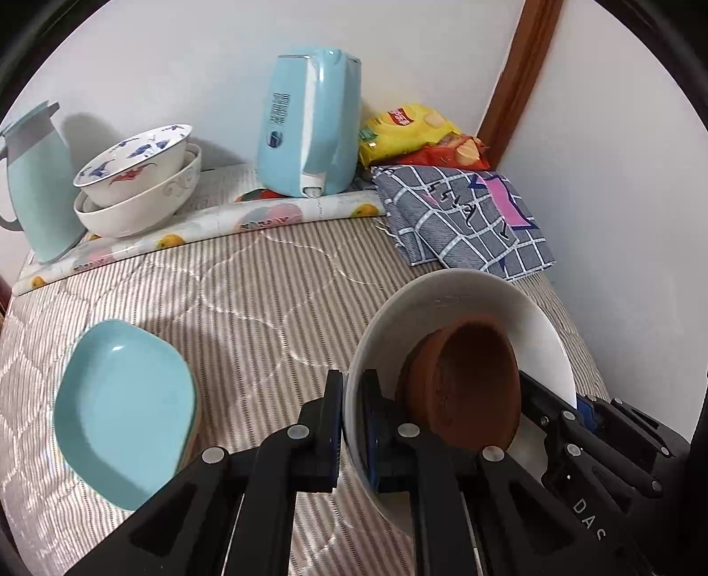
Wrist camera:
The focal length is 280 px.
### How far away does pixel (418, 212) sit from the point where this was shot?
29.8 cm

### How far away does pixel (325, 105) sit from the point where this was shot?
22.4 cm

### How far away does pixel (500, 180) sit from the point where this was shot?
40.7 cm

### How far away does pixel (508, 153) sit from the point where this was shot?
51.8 cm

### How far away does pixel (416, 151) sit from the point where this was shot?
40.7 cm

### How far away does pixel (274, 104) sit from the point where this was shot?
27.4 cm

